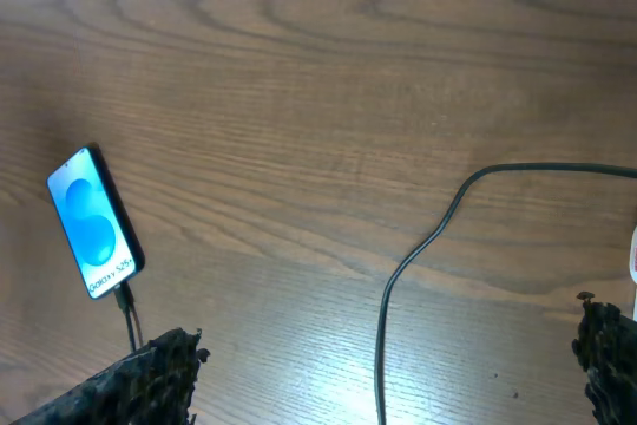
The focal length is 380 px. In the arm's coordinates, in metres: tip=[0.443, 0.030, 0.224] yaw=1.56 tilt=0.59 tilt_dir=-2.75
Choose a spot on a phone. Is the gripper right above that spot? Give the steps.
Phone: at (98, 229)
Going straight down, the gripper lands at: (443, 283)
Gap right in the picture ≈ -0.362 m
Gap up in the picture ≈ 0.046 m
Picture right, in the arm's axes = (cos(yaw), sin(yaw)) = (cos(1.56), sin(1.56)) = (0.011, 1.000)
Picture up, in the arm's axes = (-sin(yaw), cos(yaw)) = (-1.000, 0.011)
Move = gap right × picture right + gap up × picture up = -0.362 × (0.011, 1.000) + 0.046 × (-1.000, 0.011) = (-0.050, -0.361) m
Target = tip + move = (0.443, 0.030) + (-0.050, -0.361) = (0.393, -0.331) m
Distance to move = √((-0.050)² + (-0.361)²) = 0.364 m
Lined up (within 0.02 m)? 0.364 ≥ 0.02, so no
